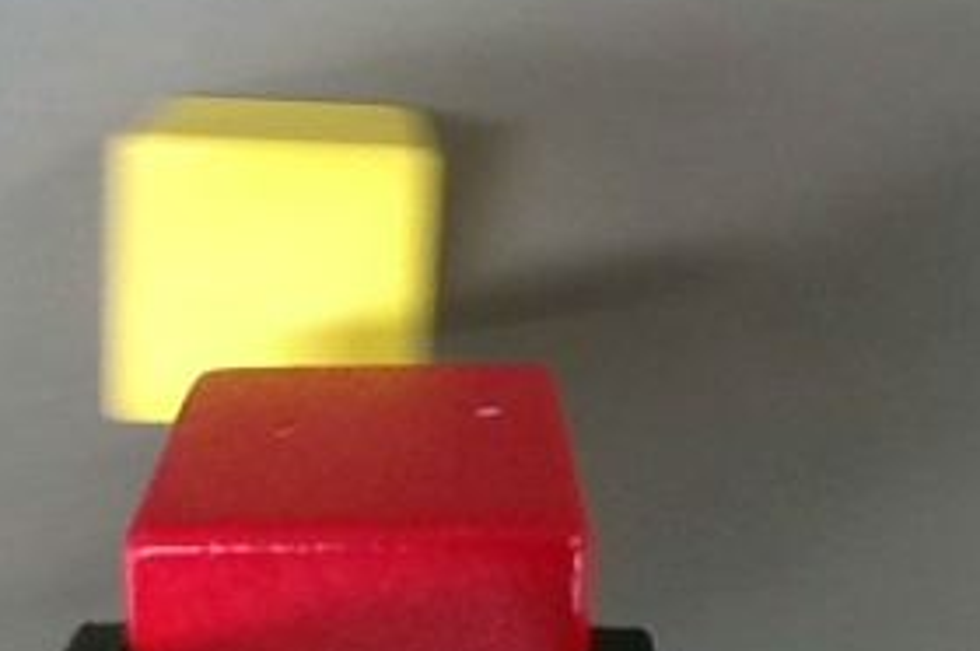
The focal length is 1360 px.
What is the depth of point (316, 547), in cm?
14.5
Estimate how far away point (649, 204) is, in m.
0.276
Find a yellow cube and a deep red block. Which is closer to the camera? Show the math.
Yellow cube: at (271, 253), depth ~ 23.3 cm
Deep red block: at (362, 645), depth ~ 14.7 cm
Comparison: 14.7 < 23.3
Answer: deep red block
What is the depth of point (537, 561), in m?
0.146
